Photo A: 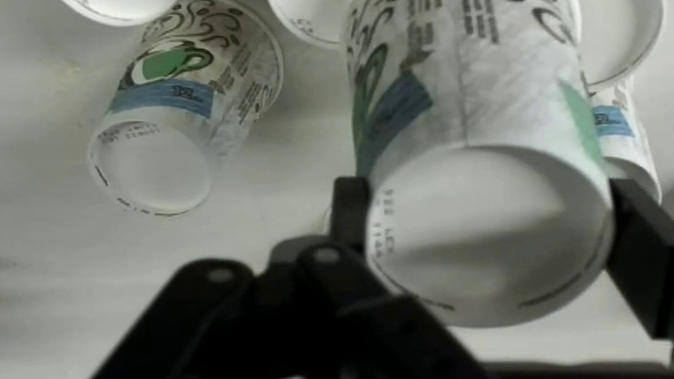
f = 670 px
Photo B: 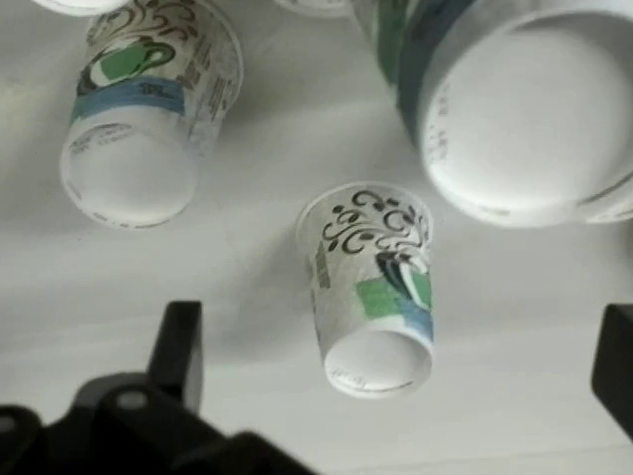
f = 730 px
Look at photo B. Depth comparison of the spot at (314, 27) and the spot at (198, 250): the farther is the spot at (198, 250).
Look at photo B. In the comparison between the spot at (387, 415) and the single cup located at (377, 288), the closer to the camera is the single cup located at (377, 288).
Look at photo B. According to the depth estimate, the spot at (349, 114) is 42.7 cm from the camera.
